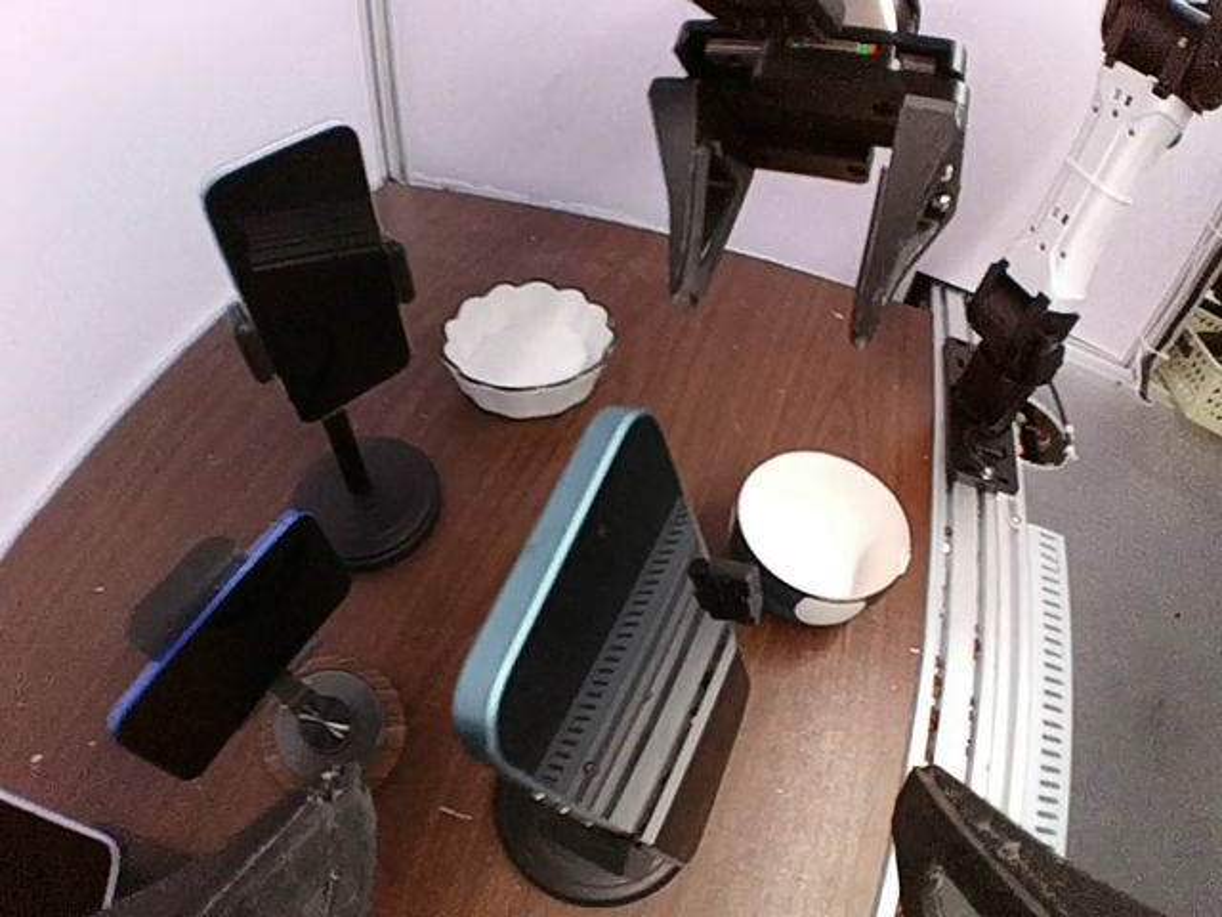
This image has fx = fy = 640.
Quick one: in the image, is the white bowl at (527, 348) right of the dark phone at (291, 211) or left of it?
Answer: Right.
So to get the dark phone to the white bowl at (527, 348), are we moving it closer to the camera or farther from the camera?
Answer: Farther.
Would a finger opening of 30 centimetres be wide enough for the white bowl at (527, 348)?
Answer: Yes.
